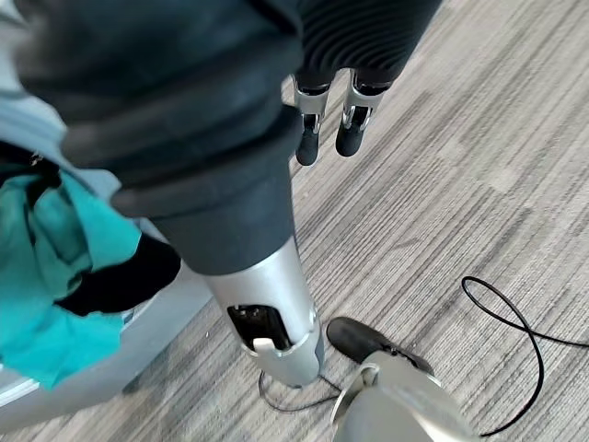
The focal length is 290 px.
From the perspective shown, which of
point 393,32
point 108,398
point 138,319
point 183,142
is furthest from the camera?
point 108,398

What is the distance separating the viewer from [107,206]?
27.6 cm

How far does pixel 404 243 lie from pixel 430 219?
67mm

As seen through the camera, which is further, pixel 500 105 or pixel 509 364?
pixel 500 105

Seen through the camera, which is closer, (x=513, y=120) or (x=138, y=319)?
(x=138, y=319)

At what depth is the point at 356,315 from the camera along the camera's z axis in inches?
20.83

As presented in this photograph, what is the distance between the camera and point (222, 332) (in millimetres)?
574

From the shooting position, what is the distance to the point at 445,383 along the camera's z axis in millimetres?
480

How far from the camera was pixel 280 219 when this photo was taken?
7.0 cm

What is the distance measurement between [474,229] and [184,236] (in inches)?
23.51

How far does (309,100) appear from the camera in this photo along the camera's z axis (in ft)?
0.484

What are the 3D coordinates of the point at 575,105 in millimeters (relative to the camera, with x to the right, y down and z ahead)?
(572, -250, 551)

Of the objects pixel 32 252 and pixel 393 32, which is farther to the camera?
pixel 32 252

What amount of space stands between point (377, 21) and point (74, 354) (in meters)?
0.459

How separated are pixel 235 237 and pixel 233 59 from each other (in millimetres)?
34

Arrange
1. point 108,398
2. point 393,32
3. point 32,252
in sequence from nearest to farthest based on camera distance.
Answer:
1. point 393,32
2. point 32,252
3. point 108,398

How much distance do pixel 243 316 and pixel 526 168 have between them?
67.3 centimetres

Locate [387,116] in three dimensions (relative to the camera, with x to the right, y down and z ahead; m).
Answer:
(0.233, -0.255, 0.628)

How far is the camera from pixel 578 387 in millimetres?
440

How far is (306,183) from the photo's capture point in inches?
24.48

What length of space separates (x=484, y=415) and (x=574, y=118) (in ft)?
1.864

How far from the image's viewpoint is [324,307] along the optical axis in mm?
544

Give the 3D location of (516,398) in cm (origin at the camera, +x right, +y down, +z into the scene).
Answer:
(37.4, 25.7, 45.5)
